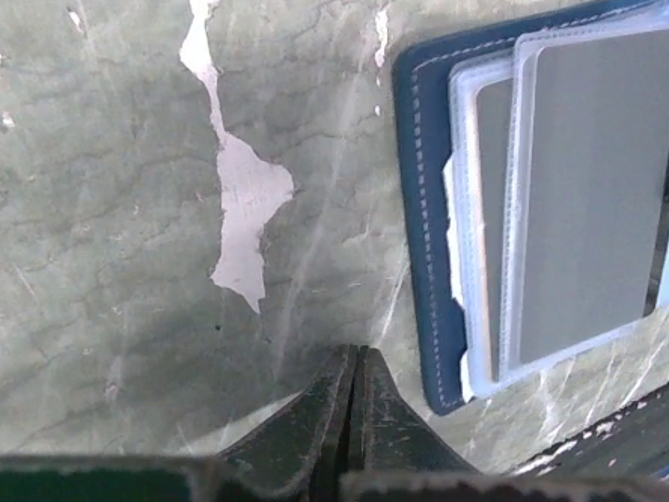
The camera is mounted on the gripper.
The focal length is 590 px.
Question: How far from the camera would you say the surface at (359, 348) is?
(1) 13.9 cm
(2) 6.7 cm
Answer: (1) 13.9 cm

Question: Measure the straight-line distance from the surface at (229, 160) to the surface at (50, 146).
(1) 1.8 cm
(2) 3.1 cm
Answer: (2) 3.1 cm

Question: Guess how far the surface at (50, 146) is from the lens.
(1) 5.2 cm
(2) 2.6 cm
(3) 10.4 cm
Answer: (3) 10.4 cm

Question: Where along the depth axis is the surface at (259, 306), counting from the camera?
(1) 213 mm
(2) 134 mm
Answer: (2) 134 mm

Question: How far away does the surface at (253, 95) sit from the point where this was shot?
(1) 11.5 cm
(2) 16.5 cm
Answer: (1) 11.5 cm

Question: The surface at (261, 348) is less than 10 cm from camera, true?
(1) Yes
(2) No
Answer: (2) No

